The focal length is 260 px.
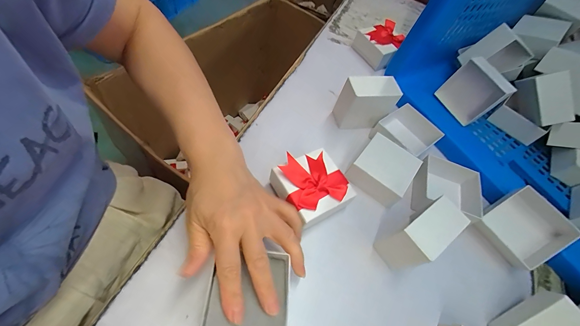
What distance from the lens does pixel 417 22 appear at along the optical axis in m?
0.399

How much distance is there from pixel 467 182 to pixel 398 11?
45.0 cm

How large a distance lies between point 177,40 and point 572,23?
586 mm

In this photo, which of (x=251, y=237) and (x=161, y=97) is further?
(x=161, y=97)

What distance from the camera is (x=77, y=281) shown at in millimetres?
254

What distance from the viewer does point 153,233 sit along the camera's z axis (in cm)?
32.4

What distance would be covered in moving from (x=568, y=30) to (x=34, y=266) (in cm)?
74.3

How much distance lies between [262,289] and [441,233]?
169 mm

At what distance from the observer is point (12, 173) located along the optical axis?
0.163m

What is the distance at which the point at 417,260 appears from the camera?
0.797ft

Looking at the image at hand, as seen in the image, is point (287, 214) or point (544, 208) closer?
point (287, 214)

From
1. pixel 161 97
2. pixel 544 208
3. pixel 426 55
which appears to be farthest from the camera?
pixel 426 55

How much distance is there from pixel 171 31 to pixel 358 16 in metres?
0.425

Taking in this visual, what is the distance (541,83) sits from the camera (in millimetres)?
372

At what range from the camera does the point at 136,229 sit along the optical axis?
30.9 centimetres

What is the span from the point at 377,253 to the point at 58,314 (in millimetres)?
315

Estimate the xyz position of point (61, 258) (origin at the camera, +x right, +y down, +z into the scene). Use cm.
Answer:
(-17.7, 7.4, 20.5)

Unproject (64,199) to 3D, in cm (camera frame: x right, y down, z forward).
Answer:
(-18.3, 3.0, 21.4)

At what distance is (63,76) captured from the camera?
0.690ft

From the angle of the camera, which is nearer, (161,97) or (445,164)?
(161,97)

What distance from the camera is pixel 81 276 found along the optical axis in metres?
0.257

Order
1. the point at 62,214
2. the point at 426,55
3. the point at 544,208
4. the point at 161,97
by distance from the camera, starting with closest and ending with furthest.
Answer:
the point at 62,214, the point at 161,97, the point at 544,208, the point at 426,55

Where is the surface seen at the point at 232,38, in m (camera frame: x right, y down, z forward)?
(-0.253, -0.548, 1.155)
